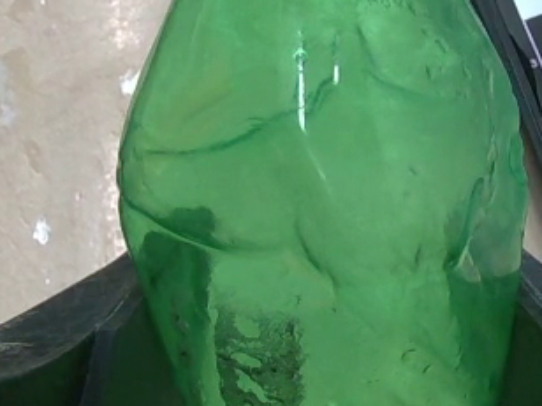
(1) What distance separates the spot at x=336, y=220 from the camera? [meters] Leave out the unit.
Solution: 0.078
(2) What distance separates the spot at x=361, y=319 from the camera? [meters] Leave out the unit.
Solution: 0.082
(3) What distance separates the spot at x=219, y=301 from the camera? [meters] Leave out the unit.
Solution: 0.086
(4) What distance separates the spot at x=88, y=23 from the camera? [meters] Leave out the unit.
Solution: 0.291
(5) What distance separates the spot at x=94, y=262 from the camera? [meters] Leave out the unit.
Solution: 0.290
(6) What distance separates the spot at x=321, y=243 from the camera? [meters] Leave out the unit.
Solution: 0.079
